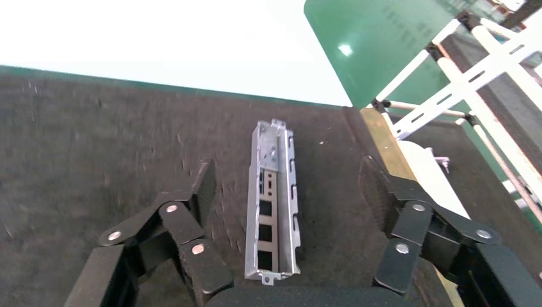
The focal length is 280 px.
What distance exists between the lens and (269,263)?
190 millimetres

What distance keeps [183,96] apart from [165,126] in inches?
1.45

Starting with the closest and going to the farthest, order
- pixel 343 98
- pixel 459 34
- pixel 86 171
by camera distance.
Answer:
pixel 86 171 < pixel 343 98 < pixel 459 34

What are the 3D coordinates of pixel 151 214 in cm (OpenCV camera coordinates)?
(-4.8, 2.3, 11.0)

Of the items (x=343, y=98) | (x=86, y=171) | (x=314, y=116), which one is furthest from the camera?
(x=343, y=98)

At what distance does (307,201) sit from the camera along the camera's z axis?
0.24m

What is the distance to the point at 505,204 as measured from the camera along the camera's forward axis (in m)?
1.16

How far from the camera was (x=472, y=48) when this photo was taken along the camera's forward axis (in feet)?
2.56

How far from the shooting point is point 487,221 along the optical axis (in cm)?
105.4

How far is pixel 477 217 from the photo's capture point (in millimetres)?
1039

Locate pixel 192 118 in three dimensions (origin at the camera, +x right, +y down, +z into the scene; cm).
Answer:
(-6.5, -3.1, 22.9)

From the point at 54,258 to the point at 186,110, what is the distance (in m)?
0.13

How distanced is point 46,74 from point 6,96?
0.03 metres

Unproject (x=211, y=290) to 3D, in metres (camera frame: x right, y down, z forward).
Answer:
(-0.016, 0.036, 0.075)

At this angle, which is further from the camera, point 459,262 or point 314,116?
point 314,116

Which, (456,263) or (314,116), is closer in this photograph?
(456,263)

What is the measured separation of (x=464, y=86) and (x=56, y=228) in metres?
0.47

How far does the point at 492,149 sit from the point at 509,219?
0.996 feet

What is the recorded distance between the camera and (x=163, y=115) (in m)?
0.22

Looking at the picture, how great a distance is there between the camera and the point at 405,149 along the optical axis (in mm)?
409

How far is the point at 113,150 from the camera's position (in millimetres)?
189

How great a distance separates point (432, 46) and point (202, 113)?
0.86 m

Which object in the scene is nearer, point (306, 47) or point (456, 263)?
point (456, 263)
